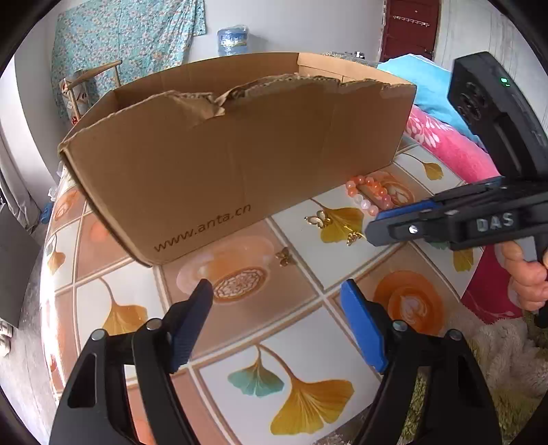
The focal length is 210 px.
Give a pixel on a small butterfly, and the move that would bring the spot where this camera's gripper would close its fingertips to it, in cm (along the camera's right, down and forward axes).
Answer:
(286, 257), offset (1.0, -1.5, 2.5)

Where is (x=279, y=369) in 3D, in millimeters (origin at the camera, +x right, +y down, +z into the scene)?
(3, 83, 106)

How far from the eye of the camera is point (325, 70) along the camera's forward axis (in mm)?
248

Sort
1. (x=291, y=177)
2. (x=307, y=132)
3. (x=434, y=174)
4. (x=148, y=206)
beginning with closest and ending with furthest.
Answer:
(x=148, y=206) → (x=307, y=132) → (x=291, y=177) → (x=434, y=174)

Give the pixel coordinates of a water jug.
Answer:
(233, 41)

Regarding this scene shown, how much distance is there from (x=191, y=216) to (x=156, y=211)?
0.084 feet

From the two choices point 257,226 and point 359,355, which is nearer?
point 359,355

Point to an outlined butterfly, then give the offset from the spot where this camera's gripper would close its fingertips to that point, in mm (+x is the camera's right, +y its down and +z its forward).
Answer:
(319, 219), offset (39, -44, 48)

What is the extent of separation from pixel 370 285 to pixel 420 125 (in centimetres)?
39.8

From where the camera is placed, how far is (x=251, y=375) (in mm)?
103

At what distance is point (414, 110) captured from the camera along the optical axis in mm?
350

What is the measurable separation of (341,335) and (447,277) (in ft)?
0.39

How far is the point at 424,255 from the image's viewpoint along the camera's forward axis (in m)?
0.15

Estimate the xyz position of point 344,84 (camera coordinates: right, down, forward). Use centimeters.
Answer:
(4.8, -9.9, 11.2)

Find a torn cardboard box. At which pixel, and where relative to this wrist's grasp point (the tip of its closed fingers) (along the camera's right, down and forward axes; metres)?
(240, 144), offset (-0.019, -0.084, -0.019)

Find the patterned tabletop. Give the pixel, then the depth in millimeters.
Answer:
(240,329), 122 millimeters

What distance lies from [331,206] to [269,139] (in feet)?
0.31

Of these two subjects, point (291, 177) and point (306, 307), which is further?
point (291, 177)

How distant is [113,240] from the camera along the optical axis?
0.530 feet

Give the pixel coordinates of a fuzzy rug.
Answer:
(497, 342)

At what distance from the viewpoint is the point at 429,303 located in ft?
0.42

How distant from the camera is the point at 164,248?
137 mm

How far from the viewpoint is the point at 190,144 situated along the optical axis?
0.10 m
